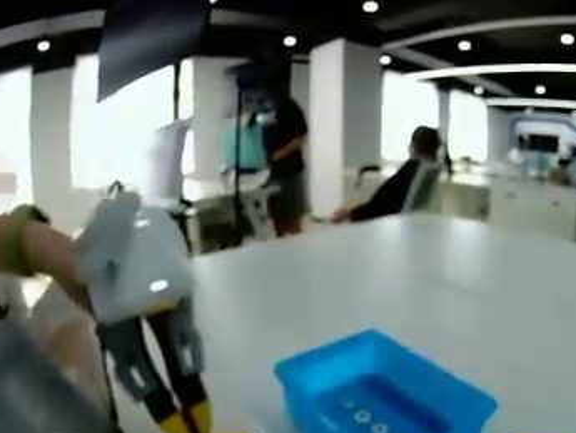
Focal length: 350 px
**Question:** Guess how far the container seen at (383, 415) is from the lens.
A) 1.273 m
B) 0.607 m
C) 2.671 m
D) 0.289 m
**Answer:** D)

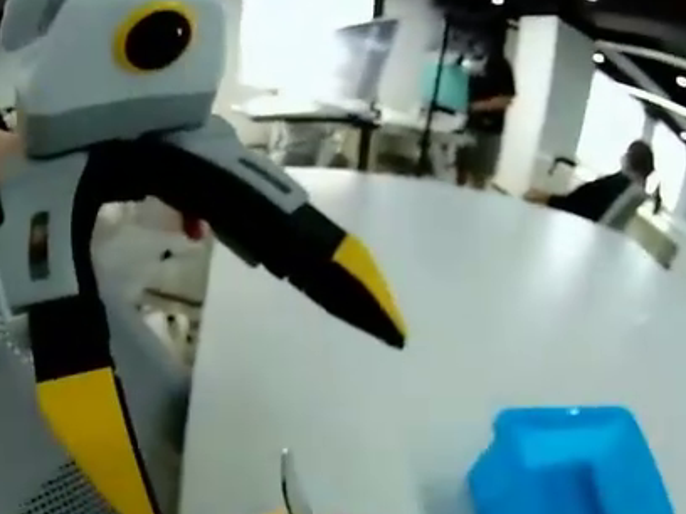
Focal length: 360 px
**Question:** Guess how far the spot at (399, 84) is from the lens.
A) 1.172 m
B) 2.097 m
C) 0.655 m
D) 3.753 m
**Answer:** D)

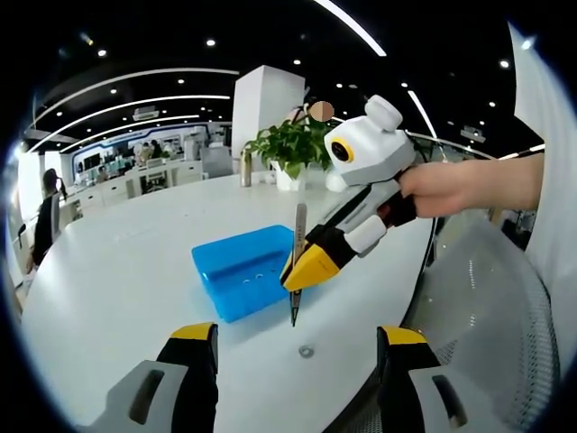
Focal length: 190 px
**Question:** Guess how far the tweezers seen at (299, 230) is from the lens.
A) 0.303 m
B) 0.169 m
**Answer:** B)

